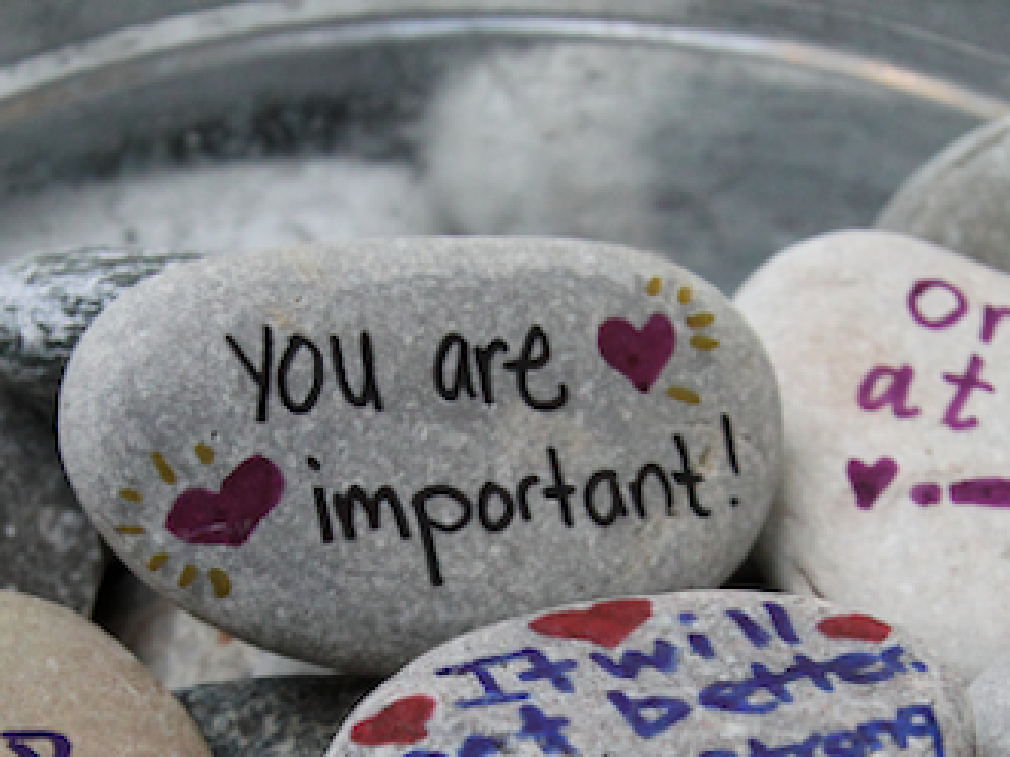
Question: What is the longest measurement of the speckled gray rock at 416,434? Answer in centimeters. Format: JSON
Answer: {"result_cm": 9}

